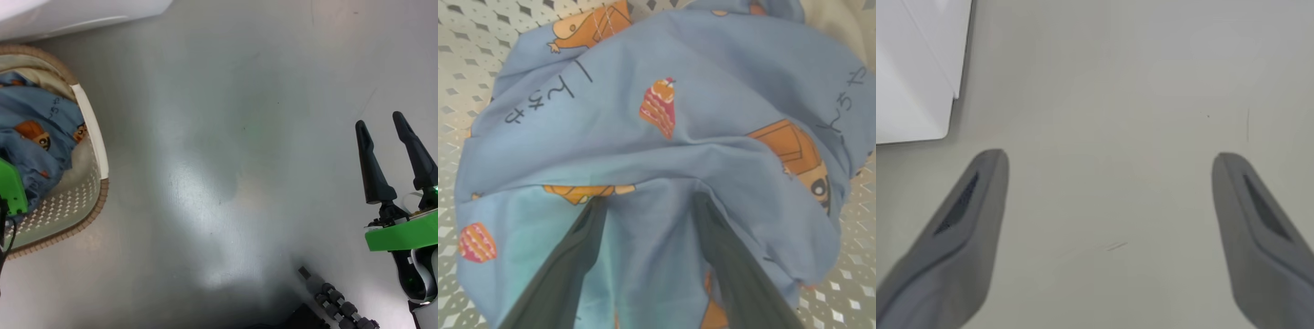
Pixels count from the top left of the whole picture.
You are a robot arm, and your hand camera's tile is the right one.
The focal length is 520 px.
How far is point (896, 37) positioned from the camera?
1.012ft

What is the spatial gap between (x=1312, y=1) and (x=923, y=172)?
1.155ft

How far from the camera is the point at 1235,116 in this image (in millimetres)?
398

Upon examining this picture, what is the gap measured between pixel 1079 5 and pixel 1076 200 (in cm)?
18.8

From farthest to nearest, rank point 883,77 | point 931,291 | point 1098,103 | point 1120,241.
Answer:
1. point 1098,103
2. point 1120,241
3. point 883,77
4. point 931,291

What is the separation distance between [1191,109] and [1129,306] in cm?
15.2

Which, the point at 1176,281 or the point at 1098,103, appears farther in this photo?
the point at 1098,103

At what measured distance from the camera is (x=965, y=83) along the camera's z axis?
441 mm

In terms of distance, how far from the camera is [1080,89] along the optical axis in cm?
42.5

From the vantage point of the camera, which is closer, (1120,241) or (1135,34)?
(1120,241)

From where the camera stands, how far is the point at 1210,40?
0.431 m

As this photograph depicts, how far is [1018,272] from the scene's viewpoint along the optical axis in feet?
1.205

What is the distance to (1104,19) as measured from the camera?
0.455 meters

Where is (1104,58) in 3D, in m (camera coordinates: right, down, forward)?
(0.007, -0.089, 0.436)

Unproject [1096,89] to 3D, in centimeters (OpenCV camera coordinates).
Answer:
(0.1, -6.0, 42.3)

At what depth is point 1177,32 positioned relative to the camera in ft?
1.441

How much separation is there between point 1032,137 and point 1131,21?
5.41 inches

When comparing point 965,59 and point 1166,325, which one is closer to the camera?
point 1166,325

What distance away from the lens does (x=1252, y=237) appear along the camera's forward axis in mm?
87

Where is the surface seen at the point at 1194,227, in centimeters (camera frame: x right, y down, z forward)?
(6.7, 4.1, 36.7)

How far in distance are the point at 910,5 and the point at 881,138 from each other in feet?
0.372

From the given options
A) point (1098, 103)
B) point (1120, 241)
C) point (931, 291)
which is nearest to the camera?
point (931, 291)
